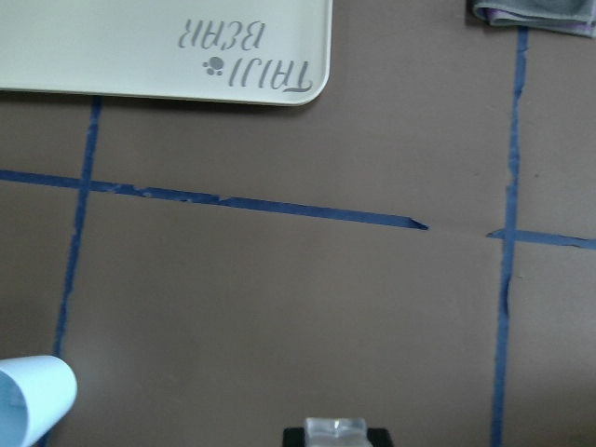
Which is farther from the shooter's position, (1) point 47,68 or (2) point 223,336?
(1) point 47,68

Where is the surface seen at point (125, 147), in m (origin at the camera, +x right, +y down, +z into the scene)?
(-0.165, -0.071, 0.409)

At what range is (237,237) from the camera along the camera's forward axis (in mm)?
397

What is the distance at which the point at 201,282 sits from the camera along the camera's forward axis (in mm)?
394

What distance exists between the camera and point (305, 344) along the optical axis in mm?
386

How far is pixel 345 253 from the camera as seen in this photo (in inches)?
15.49

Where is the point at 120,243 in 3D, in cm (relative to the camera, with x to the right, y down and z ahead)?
(-16.6, 2.0, 40.0)

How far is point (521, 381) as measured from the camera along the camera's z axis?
1.240 ft

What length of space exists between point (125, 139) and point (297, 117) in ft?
0.541

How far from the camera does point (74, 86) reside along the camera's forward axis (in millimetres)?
412

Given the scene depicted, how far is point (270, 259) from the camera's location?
395 mm

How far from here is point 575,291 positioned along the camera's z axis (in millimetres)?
384

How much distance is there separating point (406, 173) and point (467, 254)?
0.302 feet

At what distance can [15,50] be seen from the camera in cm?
41.9

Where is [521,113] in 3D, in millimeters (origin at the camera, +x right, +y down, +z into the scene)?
(207, -102, 402)

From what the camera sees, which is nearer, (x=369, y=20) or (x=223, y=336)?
(x=223, y=336)

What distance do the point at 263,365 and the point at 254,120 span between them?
22.6cm

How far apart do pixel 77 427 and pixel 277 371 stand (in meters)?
0.186

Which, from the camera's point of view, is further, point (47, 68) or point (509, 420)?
point (47, 68)

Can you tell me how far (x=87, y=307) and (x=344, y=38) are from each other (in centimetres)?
34.9

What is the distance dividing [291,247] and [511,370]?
223 mm
